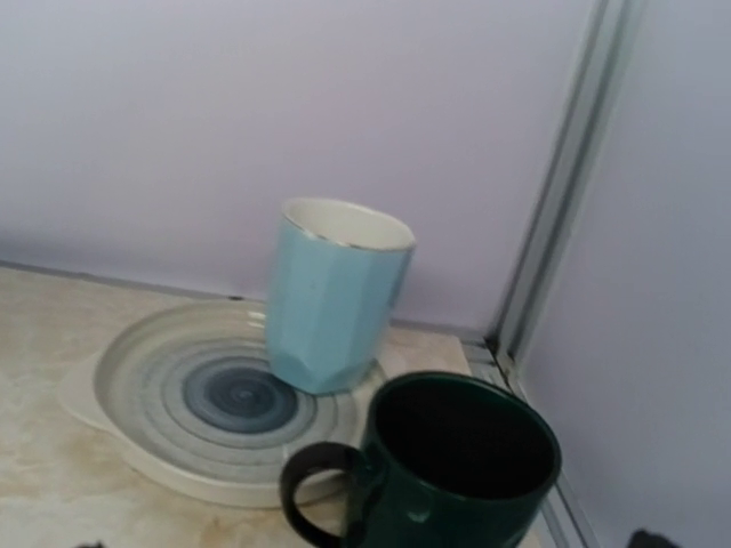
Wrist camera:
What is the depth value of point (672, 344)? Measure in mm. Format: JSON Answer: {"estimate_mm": 333}
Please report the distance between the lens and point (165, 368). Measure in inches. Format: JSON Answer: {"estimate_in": 14.2}
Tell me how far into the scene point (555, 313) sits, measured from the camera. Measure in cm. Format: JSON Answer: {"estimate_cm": 49.4}
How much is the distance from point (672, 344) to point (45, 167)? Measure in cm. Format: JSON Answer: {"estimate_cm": 49.5}
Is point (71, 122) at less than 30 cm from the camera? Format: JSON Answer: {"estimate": false}
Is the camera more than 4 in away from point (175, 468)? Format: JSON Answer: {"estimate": true}
